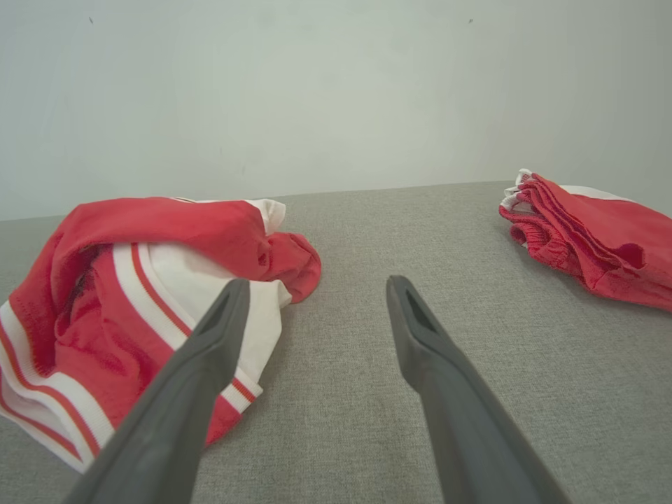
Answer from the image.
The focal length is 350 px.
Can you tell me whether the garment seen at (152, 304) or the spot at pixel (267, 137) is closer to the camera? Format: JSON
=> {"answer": "garment seen at (152, 304)"}
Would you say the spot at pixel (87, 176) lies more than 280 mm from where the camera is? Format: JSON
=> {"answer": true}
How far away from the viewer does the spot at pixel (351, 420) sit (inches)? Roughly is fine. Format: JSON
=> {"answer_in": 7}
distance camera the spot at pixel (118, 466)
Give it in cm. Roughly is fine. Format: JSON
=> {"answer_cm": 5}
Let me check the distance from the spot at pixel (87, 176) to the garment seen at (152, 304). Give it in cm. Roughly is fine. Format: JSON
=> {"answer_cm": 61}
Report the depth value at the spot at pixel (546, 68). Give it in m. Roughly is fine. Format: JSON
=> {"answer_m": 0.57}
